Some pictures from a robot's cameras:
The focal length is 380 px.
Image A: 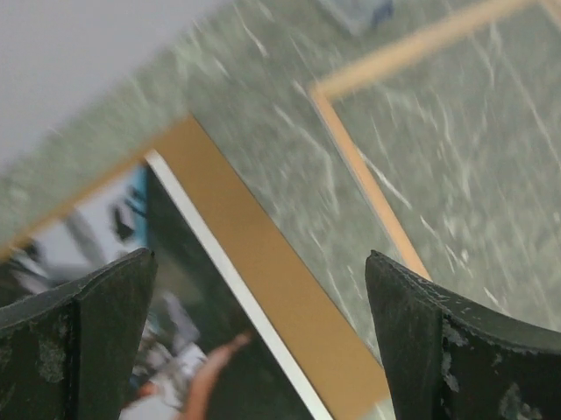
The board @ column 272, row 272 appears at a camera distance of 0.434 metres.
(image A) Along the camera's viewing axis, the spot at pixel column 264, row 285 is 0.431 metres out.
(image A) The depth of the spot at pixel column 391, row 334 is 0.116 metres.
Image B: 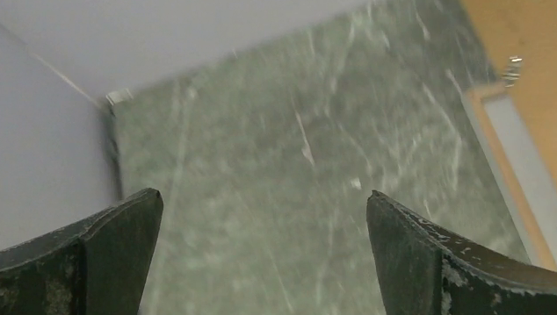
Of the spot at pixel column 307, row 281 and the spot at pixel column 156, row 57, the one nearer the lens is the spot at pixel column 307, row 281.
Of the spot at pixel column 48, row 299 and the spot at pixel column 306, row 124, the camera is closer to the spot at pixel column 48, row 299.
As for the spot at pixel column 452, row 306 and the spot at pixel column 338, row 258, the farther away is the spot at pixel column 338, row 258.
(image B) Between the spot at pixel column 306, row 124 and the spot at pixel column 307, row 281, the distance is 0.215 metres.
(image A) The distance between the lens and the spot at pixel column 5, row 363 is 0.065 metres.
